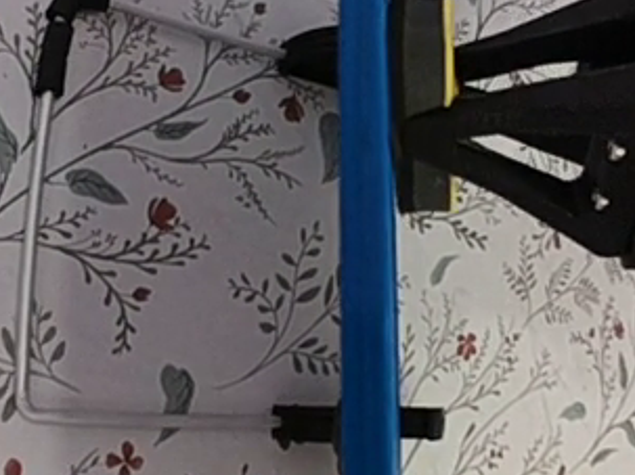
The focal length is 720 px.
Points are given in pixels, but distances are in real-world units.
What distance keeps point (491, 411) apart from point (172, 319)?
0.17 m

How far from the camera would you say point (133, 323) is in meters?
0.24

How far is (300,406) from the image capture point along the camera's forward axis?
269 millimetres

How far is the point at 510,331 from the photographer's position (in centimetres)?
35.1

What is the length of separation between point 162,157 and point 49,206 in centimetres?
4.8

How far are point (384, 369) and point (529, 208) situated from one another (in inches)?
6.16

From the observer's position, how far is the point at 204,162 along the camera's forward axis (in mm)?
266

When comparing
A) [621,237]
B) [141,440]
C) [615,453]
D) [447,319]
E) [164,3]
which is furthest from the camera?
[615,453]

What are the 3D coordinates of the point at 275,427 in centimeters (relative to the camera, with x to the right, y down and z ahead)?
(-1.6, 7.1, 26.2)

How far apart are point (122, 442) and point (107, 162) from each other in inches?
3.79

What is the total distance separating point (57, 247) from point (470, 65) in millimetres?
148

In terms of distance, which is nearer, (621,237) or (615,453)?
(621,237)

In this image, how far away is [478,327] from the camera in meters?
0.34

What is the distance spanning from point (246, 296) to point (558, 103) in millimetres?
136

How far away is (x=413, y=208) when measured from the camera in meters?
0.23

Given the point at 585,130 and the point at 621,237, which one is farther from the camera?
the point at 621,237

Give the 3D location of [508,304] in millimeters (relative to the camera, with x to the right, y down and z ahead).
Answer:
(97, 35, 354)

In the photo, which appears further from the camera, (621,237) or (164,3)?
(164,3)

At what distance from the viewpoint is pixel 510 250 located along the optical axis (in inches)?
14.35

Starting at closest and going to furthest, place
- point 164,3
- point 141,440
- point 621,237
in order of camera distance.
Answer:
point 621,237, point 141,440, point 164,3

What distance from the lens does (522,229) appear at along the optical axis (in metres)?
0.37

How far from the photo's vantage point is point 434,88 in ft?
0.64

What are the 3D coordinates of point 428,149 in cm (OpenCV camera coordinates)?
(3.3, -2.6, 21.1)
